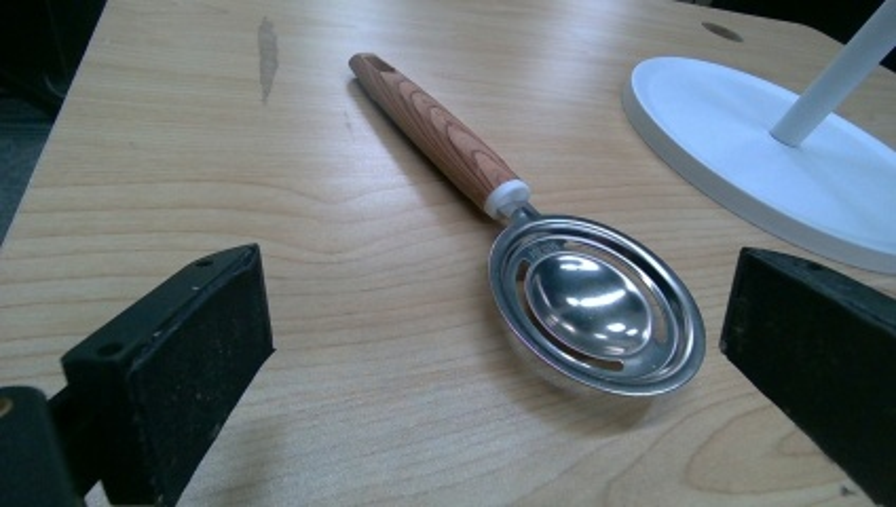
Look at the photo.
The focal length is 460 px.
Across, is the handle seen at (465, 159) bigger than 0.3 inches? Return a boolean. true
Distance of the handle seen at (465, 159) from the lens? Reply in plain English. Estimated at 7.0 inches.
